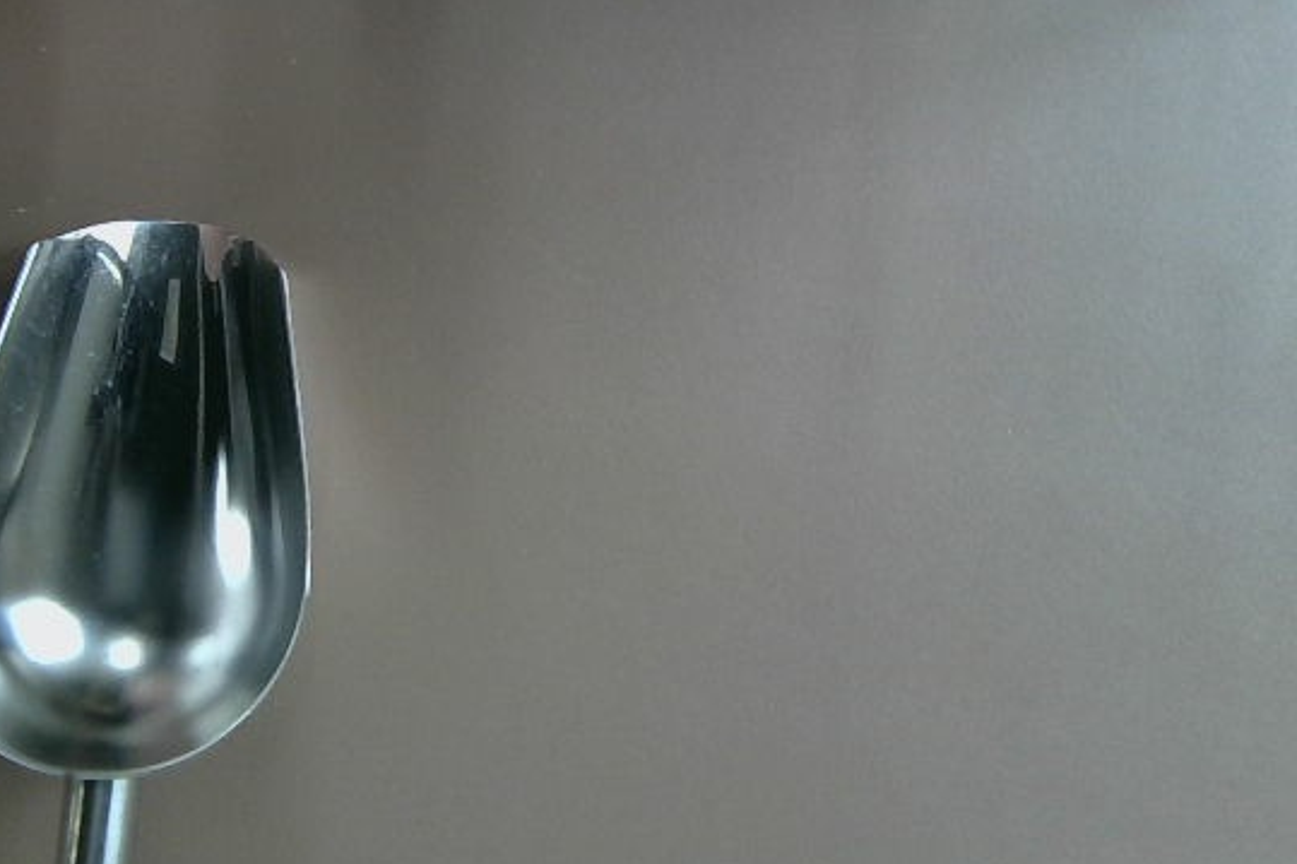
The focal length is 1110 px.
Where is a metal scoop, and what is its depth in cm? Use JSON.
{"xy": [111, 588], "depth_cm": 29.9}
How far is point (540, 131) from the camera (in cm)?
33.3
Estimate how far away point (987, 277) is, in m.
0.34
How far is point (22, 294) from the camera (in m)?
0.30
